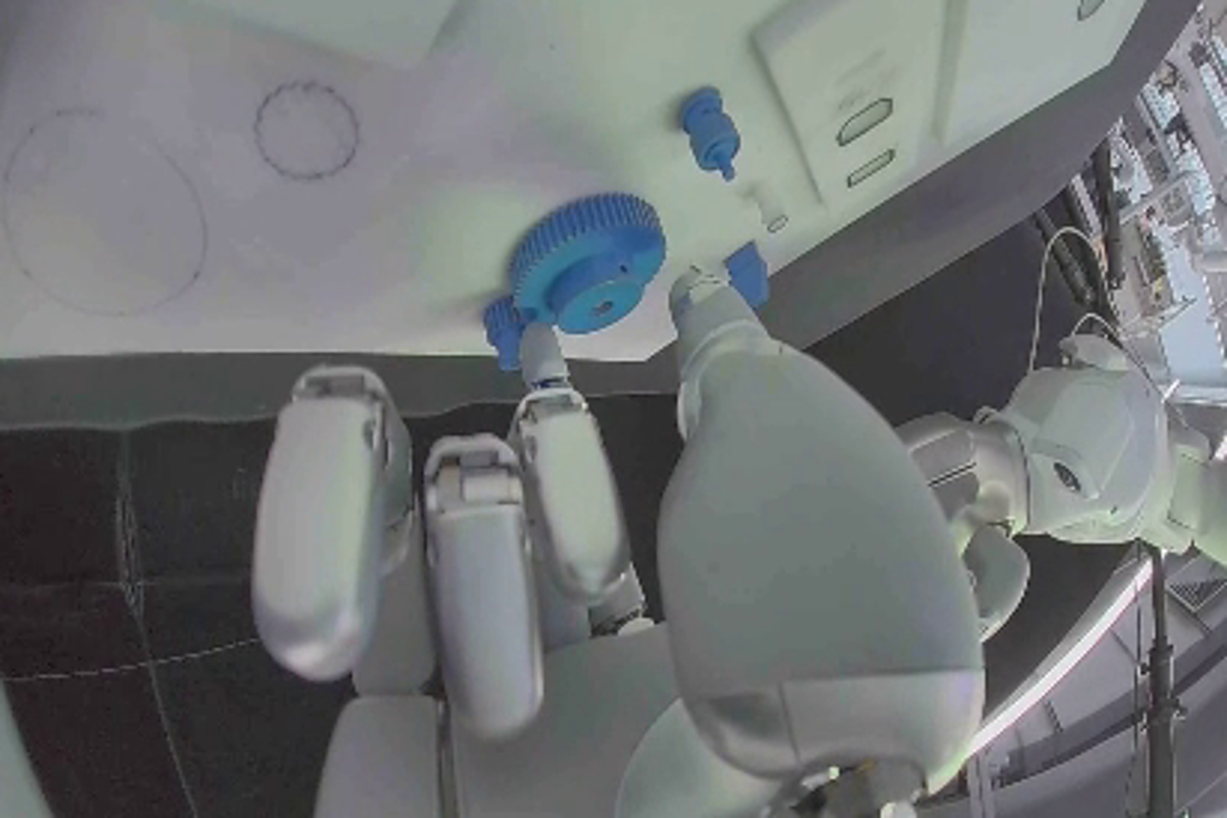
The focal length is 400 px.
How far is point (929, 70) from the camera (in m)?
0.11
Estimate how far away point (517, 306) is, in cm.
14.1
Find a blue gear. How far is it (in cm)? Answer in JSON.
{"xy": [583, 267], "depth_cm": 13.6}
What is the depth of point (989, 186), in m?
0.26
